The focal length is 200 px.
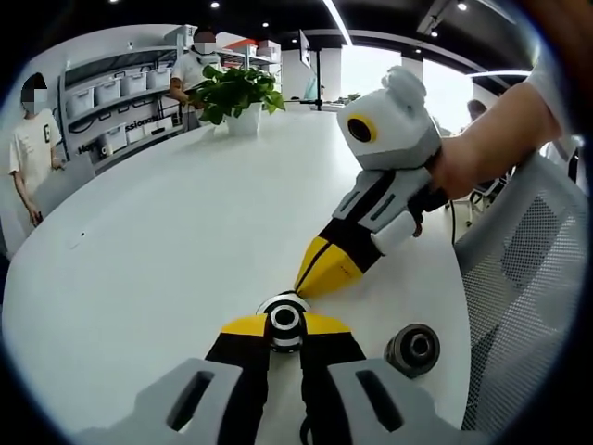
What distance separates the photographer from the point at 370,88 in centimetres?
366.6

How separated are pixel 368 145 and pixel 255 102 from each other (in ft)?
2.13

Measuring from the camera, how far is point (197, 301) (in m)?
0.15

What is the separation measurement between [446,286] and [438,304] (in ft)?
0.10

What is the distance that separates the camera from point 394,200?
12.2 cm

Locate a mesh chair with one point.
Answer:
(527,278)

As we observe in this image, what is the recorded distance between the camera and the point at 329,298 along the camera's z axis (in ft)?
0.51

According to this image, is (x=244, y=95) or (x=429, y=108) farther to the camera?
(x=429, y=108)

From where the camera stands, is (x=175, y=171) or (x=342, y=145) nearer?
(x=175, y=171)

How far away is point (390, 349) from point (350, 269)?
68 mm

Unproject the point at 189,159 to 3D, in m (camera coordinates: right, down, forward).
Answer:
(-0.295, -0.187, 0.480)

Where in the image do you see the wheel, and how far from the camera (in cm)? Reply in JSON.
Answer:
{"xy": [283, 317], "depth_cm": 12.5}

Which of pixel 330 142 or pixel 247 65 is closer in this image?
pixel 330 142

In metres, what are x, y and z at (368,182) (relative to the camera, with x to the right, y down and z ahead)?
(0.067, -0.039, 0.165)

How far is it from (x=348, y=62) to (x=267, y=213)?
538.2 centimetres

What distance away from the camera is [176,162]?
476 millimetres

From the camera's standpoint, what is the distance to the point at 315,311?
0.481ft

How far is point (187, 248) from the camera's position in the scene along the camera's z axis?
0.667 ft

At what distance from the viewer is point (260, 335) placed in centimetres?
8.3
